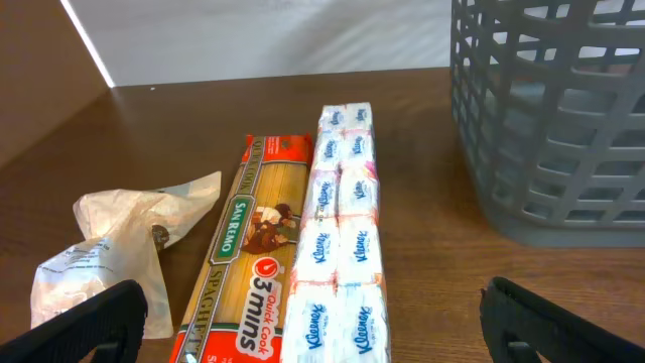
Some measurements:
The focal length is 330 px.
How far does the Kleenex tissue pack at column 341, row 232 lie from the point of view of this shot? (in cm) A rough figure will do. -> 22 centimetres
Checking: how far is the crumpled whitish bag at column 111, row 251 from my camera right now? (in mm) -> 241 millimetres
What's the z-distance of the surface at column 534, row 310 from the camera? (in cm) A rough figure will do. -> 7 centimetres
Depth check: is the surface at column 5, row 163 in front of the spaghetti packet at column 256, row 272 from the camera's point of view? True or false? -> false
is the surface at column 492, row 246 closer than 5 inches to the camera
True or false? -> false
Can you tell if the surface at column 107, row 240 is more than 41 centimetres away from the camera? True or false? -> false
